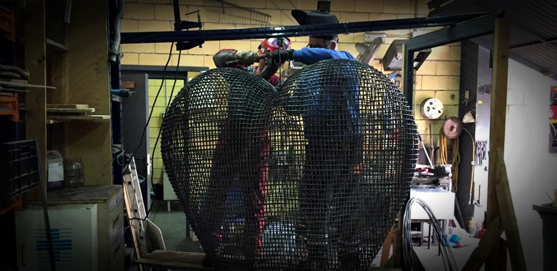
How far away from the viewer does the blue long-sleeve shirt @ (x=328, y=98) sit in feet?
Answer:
The depth of the blue long-sleeve shirt @ (x=328, y=98) is 8.2 feet.
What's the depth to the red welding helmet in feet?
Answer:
The camera is separated from the red welding helmet by 12.0 feet.
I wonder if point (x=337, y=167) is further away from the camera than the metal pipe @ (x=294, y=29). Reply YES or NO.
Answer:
NO.
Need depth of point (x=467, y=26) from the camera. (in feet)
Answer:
Point (x=467, y=26) has a depth from the camera of 10.9 feet.
